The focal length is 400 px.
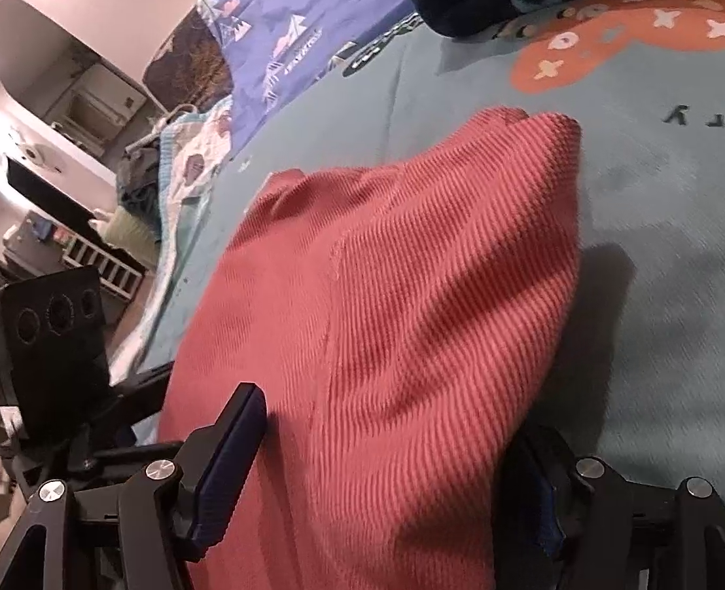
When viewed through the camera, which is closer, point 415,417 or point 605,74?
point 415,417

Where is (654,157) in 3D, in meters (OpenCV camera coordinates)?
(0.094, -0.044, 0.100)

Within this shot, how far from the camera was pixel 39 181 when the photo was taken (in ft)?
8.932

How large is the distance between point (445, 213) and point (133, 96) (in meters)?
4.306

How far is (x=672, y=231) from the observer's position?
0.087m

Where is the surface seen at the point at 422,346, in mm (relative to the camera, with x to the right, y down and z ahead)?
(14, 12, 94)

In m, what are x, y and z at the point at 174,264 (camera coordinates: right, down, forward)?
(-0.494, -0.076, 0.978)

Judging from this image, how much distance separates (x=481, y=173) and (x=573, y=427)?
0.073 metres

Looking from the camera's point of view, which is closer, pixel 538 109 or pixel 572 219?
pixel 572 219

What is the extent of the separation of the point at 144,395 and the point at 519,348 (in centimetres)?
19.4

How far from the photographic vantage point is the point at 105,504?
6.5cm

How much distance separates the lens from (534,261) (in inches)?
3.40

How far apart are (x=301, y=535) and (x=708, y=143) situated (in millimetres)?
173

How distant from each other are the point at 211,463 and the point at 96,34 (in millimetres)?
2217

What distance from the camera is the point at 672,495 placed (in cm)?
5.7

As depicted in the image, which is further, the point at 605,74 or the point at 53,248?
the point at 53,248

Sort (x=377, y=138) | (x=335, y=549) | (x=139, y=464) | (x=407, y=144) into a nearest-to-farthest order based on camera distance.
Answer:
(x=335, y=549) → (x=139, y=464) → (x=407, y=144) → (x=377, y=138)

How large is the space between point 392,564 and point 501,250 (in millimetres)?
72

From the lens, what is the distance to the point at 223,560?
11.8 centimetres

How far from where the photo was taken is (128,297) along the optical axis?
12.789 feet

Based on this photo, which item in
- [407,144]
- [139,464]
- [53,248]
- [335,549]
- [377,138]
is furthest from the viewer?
[53,248]

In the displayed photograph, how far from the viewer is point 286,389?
0.125 meters

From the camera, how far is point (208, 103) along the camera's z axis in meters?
1.245
